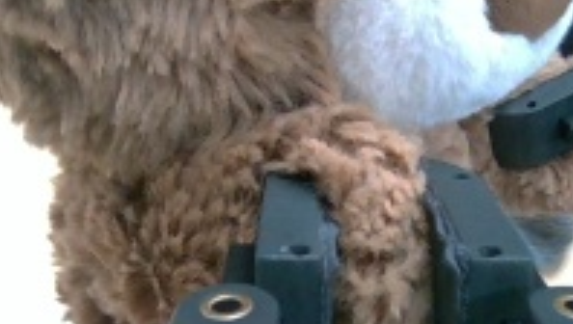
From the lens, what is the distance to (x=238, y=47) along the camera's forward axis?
0.352 ft

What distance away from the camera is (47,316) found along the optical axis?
0.26 m

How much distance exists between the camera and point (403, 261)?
9.2 centimetres

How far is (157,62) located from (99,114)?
1.4 centimetres

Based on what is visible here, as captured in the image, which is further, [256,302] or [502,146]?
[502,146]

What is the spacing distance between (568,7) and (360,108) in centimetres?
5.8

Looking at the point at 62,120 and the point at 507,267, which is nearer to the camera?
the point at 507,267

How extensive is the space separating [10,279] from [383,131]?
21.3cm

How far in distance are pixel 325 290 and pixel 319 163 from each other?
0.02 m

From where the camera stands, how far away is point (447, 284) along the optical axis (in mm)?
85

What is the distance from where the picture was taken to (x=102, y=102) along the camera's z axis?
10.6 cm

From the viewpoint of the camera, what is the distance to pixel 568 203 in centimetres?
19.5

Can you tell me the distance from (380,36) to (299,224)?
51mm

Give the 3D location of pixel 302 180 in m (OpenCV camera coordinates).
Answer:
(0.003, 0.003, 0.101)

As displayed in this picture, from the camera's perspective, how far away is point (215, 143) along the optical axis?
0.360 ft

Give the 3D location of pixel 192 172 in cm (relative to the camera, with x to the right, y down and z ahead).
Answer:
(-1.6, 0.2, 10.9)

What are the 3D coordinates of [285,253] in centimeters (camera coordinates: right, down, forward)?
(0.0, 1.2, 8.3)

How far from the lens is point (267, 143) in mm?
104

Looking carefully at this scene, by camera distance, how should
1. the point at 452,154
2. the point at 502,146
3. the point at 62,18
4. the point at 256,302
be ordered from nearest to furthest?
the point at 256,302, the point at 62,18, the point at 452,154, the point at 502,146

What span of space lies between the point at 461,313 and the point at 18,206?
0.839 feet

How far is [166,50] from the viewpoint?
10.3 cm

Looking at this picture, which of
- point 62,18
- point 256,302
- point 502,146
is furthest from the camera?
point 502,146

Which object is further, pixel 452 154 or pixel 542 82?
pixel 542 82
